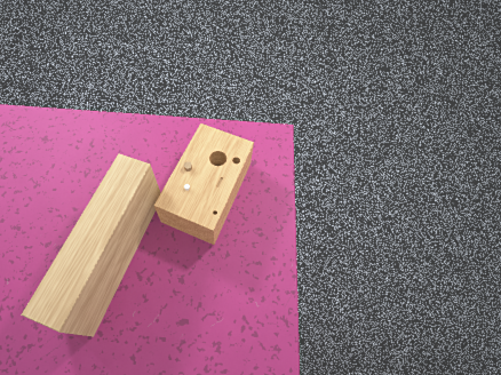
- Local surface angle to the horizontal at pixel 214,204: 0°
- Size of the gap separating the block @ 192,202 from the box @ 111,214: 18 millimeters
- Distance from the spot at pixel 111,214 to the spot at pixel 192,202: 118 millimeters
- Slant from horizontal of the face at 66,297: 0°
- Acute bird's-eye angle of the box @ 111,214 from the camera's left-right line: 72°
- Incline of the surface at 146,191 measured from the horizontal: 90°
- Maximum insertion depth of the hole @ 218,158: 45 millimeters
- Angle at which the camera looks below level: 64°
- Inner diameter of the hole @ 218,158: 28 millimeters
